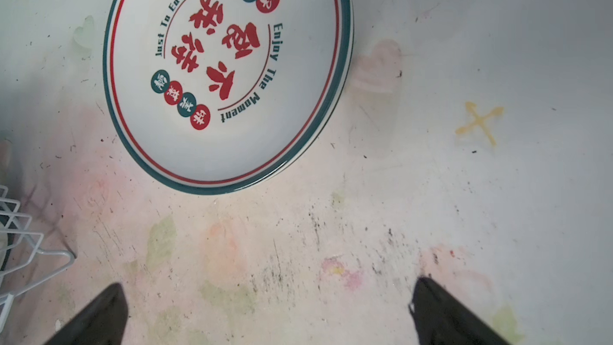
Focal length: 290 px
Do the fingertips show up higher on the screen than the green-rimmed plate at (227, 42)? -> no
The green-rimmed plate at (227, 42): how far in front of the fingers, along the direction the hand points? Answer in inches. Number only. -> 6.5
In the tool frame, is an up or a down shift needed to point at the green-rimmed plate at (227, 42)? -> up
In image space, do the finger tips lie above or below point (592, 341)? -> above
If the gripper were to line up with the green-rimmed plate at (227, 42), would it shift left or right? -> left
